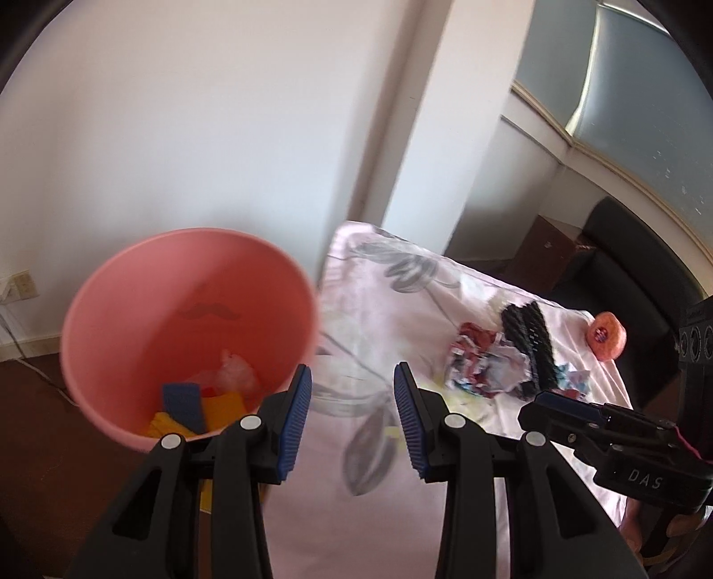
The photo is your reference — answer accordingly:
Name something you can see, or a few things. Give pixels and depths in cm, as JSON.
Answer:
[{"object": "pink flowered cloth", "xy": [356, 512], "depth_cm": 13.2}]

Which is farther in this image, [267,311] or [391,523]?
[267,311]

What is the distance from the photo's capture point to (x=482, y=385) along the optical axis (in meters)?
0.22

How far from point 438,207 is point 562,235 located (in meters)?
0.43

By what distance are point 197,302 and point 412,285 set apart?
10.37 inches

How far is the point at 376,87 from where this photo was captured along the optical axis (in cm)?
49.0

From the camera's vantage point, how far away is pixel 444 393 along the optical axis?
222 millimetres

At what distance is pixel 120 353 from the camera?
20.2cm

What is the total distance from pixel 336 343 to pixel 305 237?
0.55 metres

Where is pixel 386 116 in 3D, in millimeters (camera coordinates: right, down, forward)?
(76, -454, 554)

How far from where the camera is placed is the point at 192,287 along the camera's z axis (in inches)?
11.09

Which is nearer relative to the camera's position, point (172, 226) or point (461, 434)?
point (461, 434)

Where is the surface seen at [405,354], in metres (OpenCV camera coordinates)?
(0.046, 0.047, 0.244)

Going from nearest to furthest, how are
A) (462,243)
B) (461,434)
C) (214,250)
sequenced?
(461,434) < (214,250) < (462,243)

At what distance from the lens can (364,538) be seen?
12.0 cm

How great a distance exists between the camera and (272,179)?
56.6 centimetres

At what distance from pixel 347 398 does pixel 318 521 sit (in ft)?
0.30

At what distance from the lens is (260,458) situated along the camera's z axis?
0.07 metres
